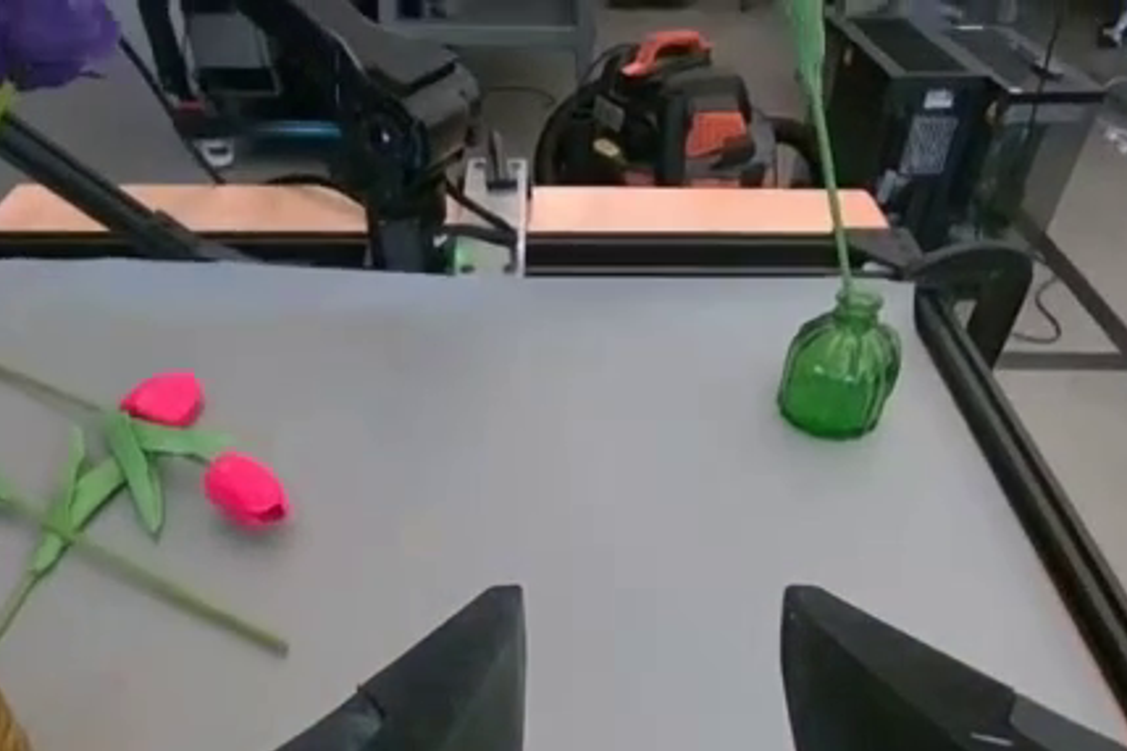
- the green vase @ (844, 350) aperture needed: 6.4 cm
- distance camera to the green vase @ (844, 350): 48.9 cm
